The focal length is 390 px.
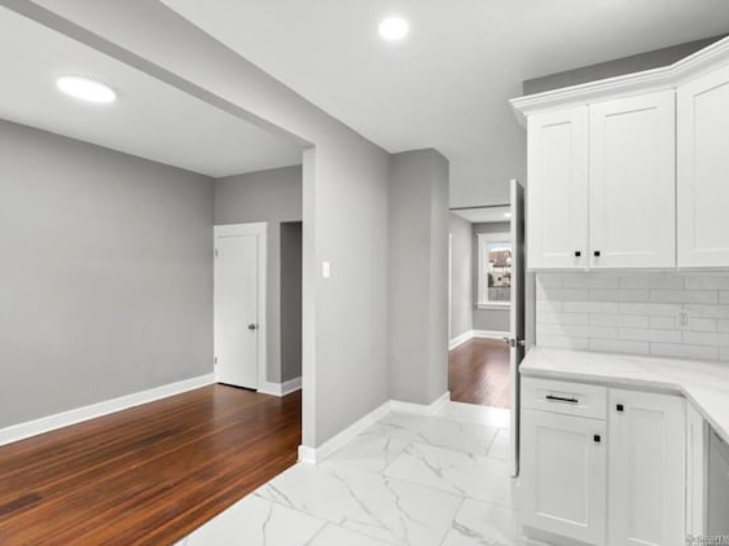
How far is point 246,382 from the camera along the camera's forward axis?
16.3 ft

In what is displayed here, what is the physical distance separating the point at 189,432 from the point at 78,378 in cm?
128

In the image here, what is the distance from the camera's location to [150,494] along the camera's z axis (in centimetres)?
254

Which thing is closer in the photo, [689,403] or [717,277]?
[689,403]

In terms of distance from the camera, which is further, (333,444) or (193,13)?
(333,444)

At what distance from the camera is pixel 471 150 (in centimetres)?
391

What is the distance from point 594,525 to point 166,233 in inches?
186

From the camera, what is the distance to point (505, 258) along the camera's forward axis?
28.1ft

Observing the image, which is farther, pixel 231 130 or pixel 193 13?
pixel 231 130

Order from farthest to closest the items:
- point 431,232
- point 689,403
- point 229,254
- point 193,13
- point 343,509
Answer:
point 229,254
point 431,232
point 343,509
point 193,13
point 689,403

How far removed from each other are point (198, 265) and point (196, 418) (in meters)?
1.95

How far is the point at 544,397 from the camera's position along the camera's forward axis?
6.20ft

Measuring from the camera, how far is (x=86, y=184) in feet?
12.9

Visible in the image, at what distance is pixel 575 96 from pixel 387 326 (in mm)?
2574

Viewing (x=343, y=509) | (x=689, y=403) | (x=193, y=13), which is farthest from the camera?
(x=343, y=509)

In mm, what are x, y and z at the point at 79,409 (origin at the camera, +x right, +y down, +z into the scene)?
(-2706, 1301, 3829)

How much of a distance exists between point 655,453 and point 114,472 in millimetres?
3314

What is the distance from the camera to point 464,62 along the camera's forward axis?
7.54 feet

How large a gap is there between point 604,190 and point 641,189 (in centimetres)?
17

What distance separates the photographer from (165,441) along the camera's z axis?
334 cm

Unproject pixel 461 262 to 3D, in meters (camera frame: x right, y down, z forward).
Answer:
(2.05, -0.23, 8.12)

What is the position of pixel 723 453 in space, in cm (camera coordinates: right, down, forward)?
(125, 63, 131)

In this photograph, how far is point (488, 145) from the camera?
12.4 ft
